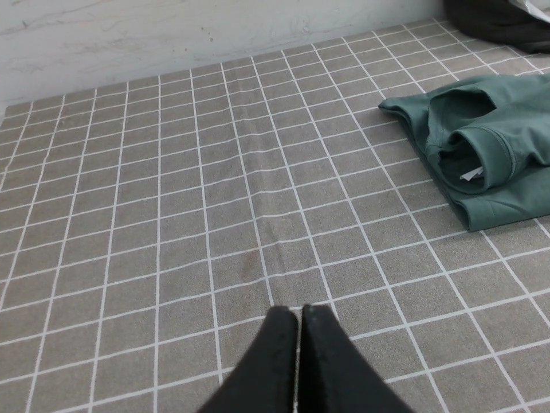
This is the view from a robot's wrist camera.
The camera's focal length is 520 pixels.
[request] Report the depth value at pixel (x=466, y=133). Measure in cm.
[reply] About 46.6 cm.
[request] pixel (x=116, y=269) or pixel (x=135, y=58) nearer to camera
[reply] Pixel (x=116, y=269).
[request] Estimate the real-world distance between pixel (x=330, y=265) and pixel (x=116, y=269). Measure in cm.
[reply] About 20.0 cm.
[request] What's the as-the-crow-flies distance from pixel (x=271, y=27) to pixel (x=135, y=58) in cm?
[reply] About 21.3 cm.
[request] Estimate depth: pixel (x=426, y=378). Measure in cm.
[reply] About 35.1 cm.
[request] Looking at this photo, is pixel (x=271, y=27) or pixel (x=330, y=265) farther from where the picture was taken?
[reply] Pixel (x=271, y=27).
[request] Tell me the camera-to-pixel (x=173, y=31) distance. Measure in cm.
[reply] About 78.2 cm.
